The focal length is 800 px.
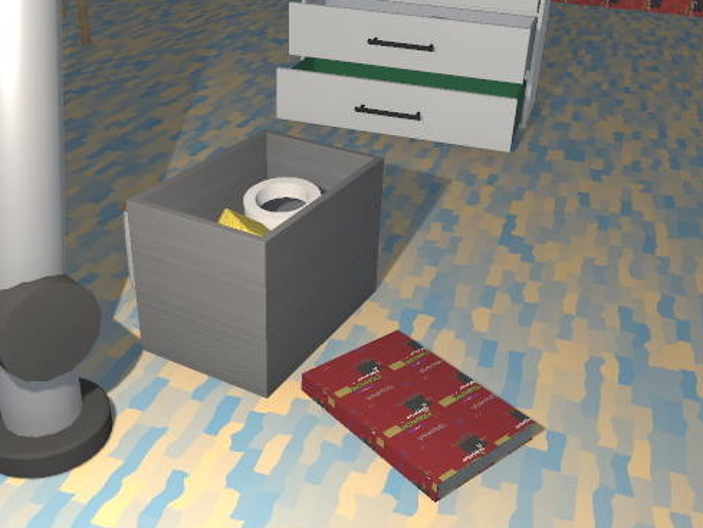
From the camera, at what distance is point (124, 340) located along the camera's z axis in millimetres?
1094

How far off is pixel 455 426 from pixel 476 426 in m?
0.025

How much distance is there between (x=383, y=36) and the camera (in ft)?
5.845

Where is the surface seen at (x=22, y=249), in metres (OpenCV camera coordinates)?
(-0.316, -0.014, 0.771)

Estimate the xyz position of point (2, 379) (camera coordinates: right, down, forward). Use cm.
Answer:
(-36.5, 12.0, 84.0)

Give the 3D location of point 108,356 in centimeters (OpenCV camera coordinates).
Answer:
(-32.1, 12.1, 106.1)

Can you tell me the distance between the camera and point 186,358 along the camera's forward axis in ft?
3.413

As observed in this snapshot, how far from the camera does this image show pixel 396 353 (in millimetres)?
1048

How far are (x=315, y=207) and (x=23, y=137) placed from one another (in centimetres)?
35.7

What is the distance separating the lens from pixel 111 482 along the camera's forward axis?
86.6 cm

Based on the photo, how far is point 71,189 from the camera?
59.28 inches

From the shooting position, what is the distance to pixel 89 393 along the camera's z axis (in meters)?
0.939

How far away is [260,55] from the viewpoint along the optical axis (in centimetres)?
236.5

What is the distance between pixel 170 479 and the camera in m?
0.873
